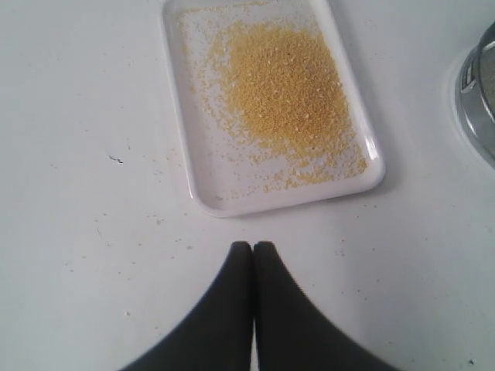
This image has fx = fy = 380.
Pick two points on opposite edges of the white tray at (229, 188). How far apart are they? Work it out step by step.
Physical span ≈ 19.2 cm
Opposite edges: (176, 112), (355, 80)
Span in pixels = √((355 - 176)² + (112 - 80)²) = 182 px
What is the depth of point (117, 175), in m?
0.361
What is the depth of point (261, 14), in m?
0.436
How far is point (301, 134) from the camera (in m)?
0.388
